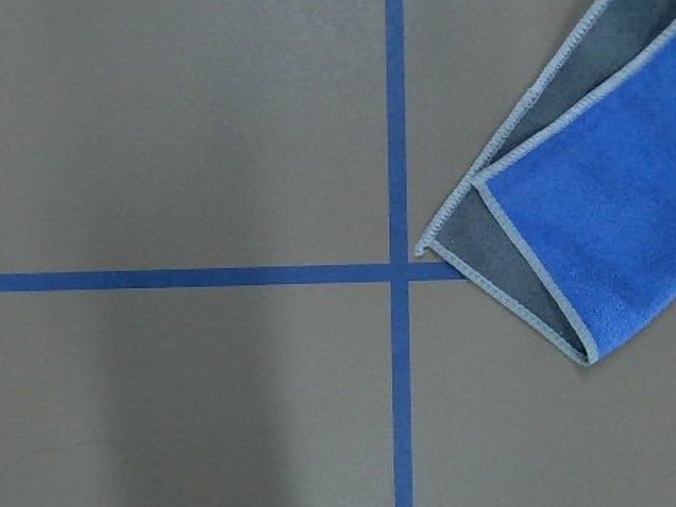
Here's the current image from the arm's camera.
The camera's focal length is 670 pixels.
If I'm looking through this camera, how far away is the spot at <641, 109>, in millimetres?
I'd say 357 mm.

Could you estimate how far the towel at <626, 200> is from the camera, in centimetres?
It's about 36.2 cm away.

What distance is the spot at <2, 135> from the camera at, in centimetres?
Close to 37.6 cm.

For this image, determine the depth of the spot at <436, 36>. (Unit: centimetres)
Maybe 37.3 cm.

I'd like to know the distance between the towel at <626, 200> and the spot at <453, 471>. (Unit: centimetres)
I get 17.5 cm.

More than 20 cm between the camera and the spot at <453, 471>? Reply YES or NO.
YES

